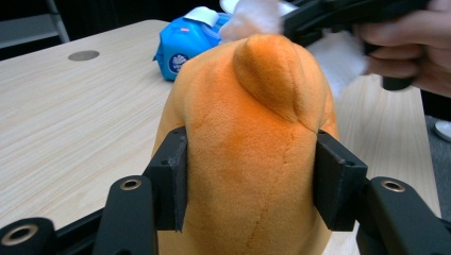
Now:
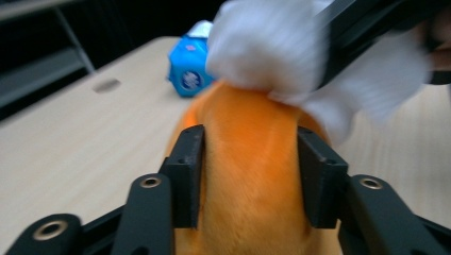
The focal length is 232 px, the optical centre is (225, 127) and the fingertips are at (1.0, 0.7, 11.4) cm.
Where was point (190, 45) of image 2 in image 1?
[185, 26]
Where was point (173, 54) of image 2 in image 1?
[165, 33]
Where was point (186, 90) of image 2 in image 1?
[174, 74]
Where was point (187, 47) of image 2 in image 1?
[181, 28]
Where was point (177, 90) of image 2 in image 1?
[162, 73]
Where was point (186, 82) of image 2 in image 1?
[175, 65]
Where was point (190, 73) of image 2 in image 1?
[180, 57]
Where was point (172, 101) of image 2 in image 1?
[157, 83]
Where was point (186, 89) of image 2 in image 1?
[174, 73]
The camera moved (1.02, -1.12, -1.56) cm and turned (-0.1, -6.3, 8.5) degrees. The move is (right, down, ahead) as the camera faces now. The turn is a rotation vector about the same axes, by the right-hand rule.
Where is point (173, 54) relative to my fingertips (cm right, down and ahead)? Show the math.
In image 1: (165, 33)
Lens distortion: small, but the parallax is too slight for a reliable depth
Depth by eye: about 32.8 cm
Right of the camera = (x - centre x) * depth / focal length = (173 - 225) * 32.8 / 232 = -7.4 cm
Down from the camera = (y - centre y) * depth / focal length = (54 - 127) * 32.8 / 232 = -10.3 cm
From the fingertips = (right, down, depth) - fingertips = (-7.4, -10.3, 32.8) - (1.0, 0.7, 11.4) = (-8.4, -11.0, 21.4) cm
Would the fingertips close on that exact spot? no
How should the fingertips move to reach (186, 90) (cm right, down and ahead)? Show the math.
In image 1: (174, 74)
Lens distortion: small
With the camera's turn undone = (174, 74) rotated by (0.1, 6.3, -8.5) degrees = (193, 81)
Disparity in y = 81 - 90 = -9 px, too small to triangulate
Depth by eye: about 34.3 cm
Right of the camera = (x - centre x) * depth / focal length = (186 - 225) * 34.3 / 232 = -5.8 cm
Down from the camera = (y - centre y) * depth / focal length = (90 - 127) * 34.3 / 232 = -5.5 cm
From the fingertips = (right, down, depth) - fingertips = (-5.8, -5.5, 34.3) - (1.0, 0.7, 11.4) = (-6.8, -6.2, 22.9) cm
Would the fingertips close on that exact spot? no
